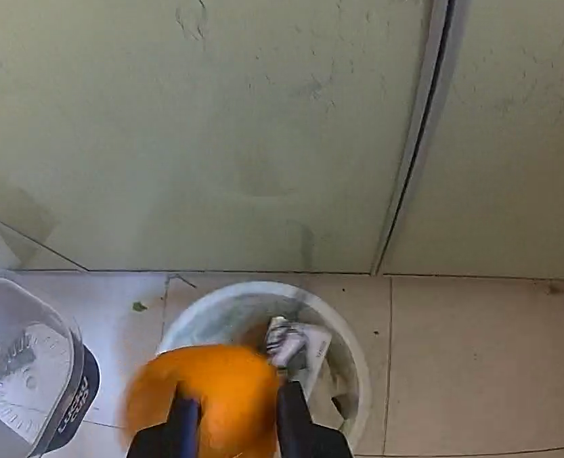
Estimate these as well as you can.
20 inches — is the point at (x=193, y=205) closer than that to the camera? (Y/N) Y
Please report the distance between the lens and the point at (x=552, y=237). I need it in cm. 25.5
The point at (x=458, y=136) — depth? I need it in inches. 6.7
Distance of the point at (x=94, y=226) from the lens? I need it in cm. 28.8
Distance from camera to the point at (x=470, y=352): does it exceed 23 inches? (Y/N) N
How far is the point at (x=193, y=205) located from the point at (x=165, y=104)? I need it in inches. 3.9
